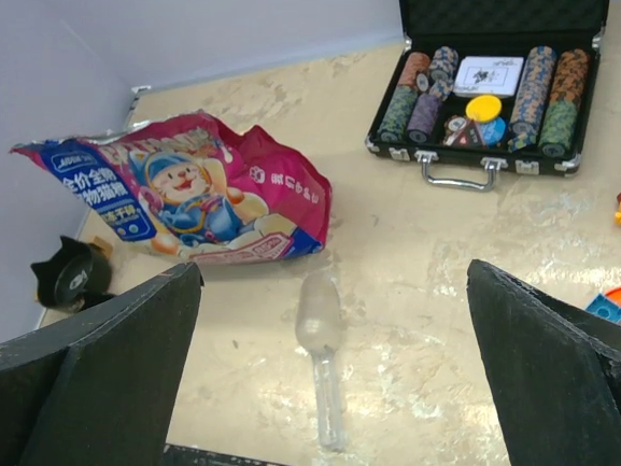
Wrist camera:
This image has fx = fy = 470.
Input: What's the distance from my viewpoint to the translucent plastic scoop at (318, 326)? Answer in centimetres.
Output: Estimated at 64 centimetres.
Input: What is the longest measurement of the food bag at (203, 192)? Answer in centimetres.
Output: About 36 centimetres.
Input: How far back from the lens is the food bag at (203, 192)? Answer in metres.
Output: It's about 0.58 metres away.
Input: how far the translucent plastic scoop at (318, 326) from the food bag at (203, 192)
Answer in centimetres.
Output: That's roughly 24 centimetres.
